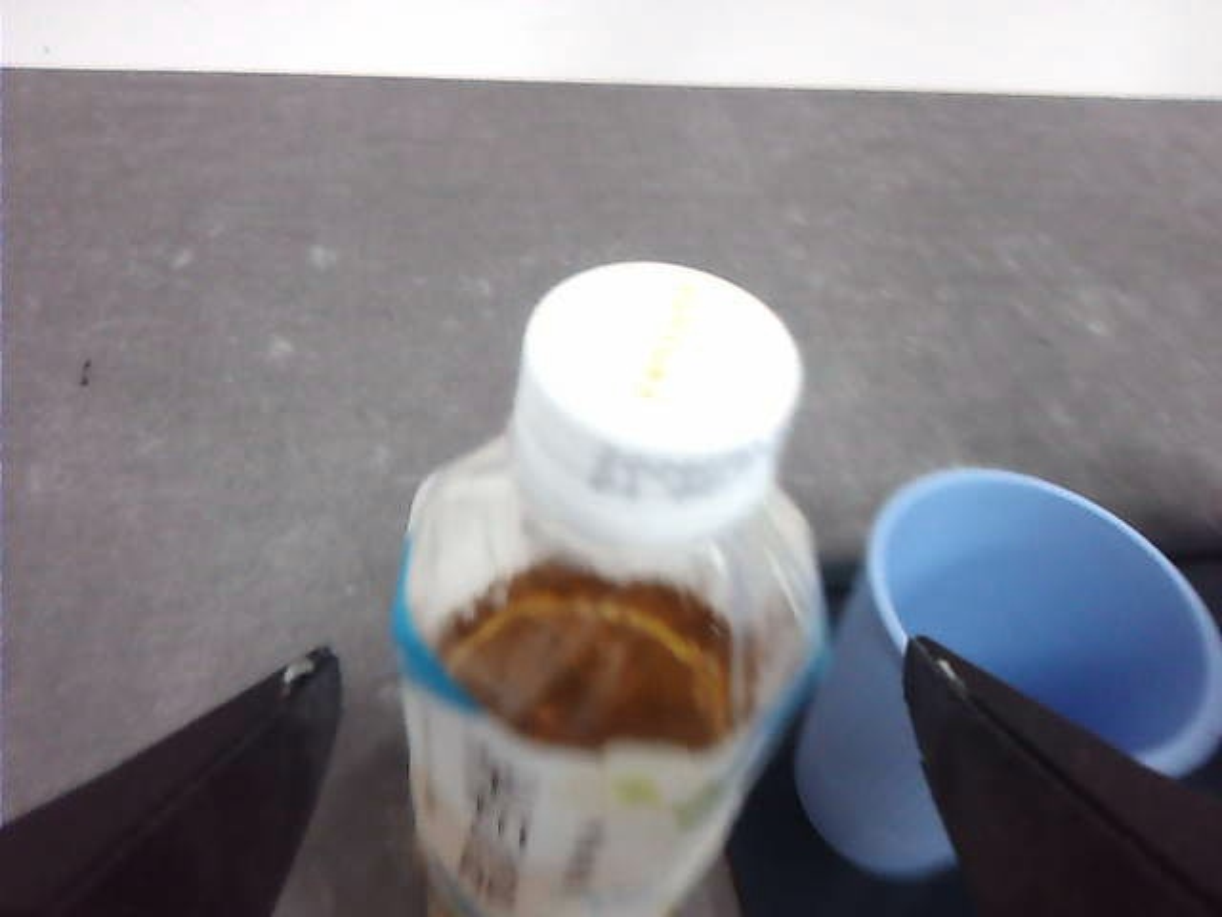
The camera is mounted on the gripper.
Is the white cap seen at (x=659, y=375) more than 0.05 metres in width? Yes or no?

No

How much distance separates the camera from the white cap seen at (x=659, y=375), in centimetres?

10.3

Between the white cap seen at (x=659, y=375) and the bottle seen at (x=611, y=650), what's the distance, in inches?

1.5

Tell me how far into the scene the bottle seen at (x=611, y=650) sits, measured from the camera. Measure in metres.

0.116

